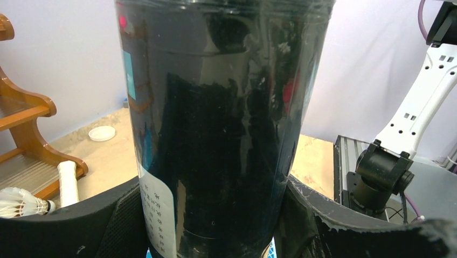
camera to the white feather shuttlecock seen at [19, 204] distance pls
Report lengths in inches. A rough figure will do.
14 inches
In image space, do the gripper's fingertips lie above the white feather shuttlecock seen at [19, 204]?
yes
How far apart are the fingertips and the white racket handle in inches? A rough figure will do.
17 inches
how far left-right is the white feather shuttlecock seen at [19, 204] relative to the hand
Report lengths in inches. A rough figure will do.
left by 13 inches
